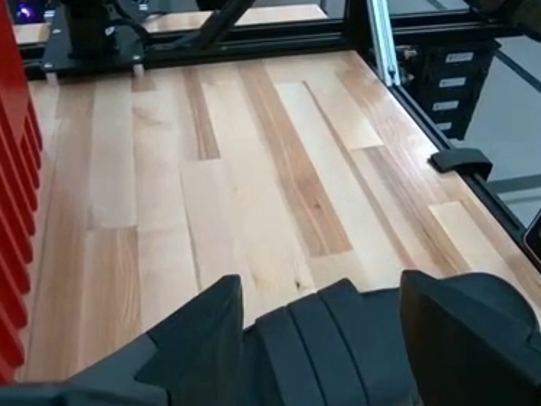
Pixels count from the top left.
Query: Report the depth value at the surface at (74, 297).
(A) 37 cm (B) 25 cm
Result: A
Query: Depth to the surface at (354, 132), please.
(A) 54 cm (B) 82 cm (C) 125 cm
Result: A
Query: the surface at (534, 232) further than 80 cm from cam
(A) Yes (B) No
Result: B
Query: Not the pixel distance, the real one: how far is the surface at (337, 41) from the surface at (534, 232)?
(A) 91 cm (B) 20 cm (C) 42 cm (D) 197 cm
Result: C
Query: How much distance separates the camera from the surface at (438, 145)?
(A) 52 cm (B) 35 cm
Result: A
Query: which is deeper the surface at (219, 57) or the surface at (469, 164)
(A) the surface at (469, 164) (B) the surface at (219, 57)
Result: B
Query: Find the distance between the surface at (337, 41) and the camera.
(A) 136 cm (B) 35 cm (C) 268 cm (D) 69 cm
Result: D
